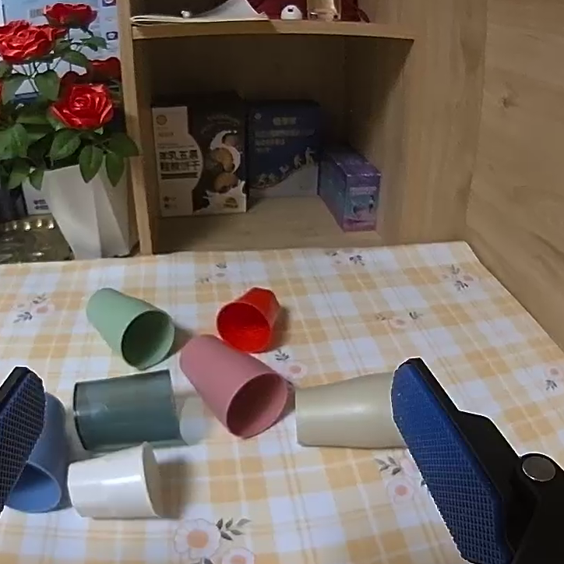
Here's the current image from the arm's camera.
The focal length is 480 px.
**Question:** With view-space z negative in front of the camera, would the flower vase seen at (89, 213) or the pink cup seen at (237, 385) have a z of smaller magnitude? Answer the flower vase seen at (89, 213) or the pink cup seen at (237, 385).
**Answer:** The pink cup.

**Question:** Raising the minimum range of a depth filter until one of the flower vase seen at (89, 213) or the pink cup seen at (237, 385) is dropped, which goes first?
**Answer:** The pink cup.

**Question:** If the flower vase seen at (89, 213) is to end up where the pink cup seen at (237, 385) is now, must it go left or right in the camera view?
**Answer:** Right.

**Question:** If the image were flipped only top to bottom, which side of the red cup seen at (245, 322) would the flower vase seen at (89, 213) be on, right or left?
**Answer:** Left.

**Question:** Starting a slow downward pan at the top of the picture, which would a viewer see before the other: the red cup seen at (245, 322) or the flower vase seen at (89, 213)?
**Answer:** The flower vase.

